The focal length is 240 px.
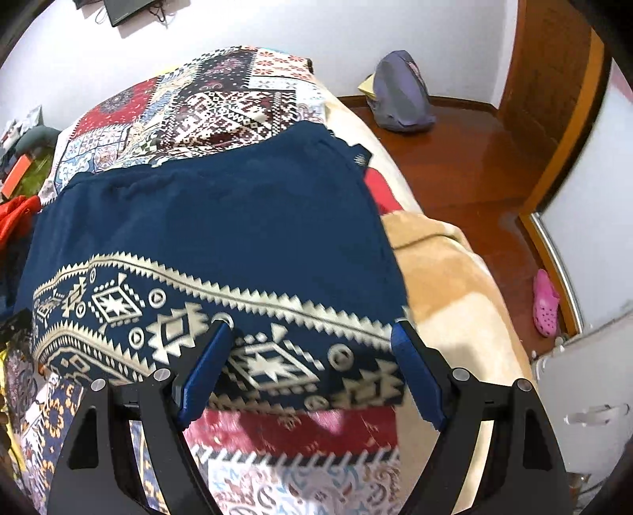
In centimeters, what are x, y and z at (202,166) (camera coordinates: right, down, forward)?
(-9.9, -8.9, 20.0)

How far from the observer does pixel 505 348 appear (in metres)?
0.135

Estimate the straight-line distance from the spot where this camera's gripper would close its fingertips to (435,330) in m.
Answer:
0.085

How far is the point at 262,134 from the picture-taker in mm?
325

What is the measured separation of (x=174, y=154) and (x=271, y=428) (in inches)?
13.15

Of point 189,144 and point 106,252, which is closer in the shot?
point 106,252

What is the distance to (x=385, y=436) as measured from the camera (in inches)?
4.52

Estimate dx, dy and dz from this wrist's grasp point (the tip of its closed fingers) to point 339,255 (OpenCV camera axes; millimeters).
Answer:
(16, -40, 6)

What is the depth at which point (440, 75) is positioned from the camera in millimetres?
1015

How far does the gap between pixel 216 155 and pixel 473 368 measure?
285 mm

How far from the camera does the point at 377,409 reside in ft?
0.407

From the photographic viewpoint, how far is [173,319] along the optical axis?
11.9cm

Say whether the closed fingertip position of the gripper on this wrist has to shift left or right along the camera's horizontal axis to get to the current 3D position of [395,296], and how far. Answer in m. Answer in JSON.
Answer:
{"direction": "right", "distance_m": 0.045}

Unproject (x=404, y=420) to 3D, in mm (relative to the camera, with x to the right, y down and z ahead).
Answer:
(58, 97, 118)

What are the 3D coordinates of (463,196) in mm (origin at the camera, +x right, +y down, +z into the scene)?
(626, -265, 823)

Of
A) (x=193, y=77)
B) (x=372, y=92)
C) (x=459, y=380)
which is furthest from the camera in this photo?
(x=372, y=92)

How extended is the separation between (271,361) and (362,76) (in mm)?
1461

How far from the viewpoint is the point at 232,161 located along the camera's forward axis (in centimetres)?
20.0

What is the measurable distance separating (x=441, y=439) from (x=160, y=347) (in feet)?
0.429

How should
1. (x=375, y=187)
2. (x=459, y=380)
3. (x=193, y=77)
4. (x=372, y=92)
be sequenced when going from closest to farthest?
(x=459, y=380) < (x=375, y=187) < (x=193, y=77) < (x=372, y=92)

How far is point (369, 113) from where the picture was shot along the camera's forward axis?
116.2 centimetres

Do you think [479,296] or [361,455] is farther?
[479,296]

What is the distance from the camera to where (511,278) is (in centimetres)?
63.3

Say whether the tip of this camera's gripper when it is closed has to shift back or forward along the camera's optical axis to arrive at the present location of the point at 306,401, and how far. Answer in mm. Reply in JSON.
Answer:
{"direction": "back", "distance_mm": 22}

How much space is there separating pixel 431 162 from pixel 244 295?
1095 millimetres

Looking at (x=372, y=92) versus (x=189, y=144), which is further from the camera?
(x=372, y=92)

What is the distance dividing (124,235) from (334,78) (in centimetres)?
136.9
